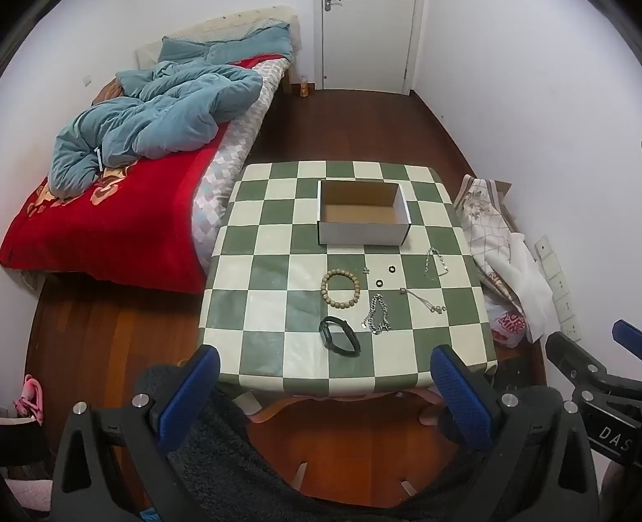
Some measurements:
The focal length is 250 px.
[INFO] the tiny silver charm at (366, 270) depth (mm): 486
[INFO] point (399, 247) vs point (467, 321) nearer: point (467, 321)
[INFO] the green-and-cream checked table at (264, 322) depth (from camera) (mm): 432
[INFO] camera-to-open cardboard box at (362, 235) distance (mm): 494
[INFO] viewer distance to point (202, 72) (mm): 806
